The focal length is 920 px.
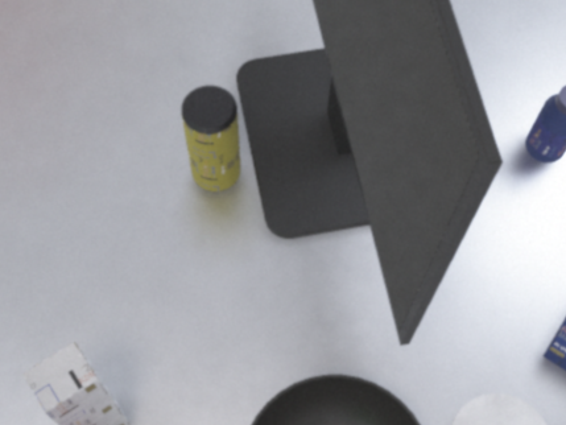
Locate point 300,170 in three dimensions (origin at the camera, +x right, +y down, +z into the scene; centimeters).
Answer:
(1.8, -4.4, 97.7)

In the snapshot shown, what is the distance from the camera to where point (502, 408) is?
34.77 inches

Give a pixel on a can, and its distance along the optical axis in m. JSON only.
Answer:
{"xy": [211, 137], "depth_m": 0.864}

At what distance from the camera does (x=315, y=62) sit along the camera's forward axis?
40.63 inches

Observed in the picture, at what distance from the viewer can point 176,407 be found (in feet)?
2.898

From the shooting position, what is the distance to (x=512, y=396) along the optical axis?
88.8cm

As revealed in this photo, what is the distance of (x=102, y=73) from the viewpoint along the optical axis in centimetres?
103.4

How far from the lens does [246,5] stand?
1074 millimetres

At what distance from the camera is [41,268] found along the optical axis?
3.079 ft

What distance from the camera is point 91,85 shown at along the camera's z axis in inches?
40.44
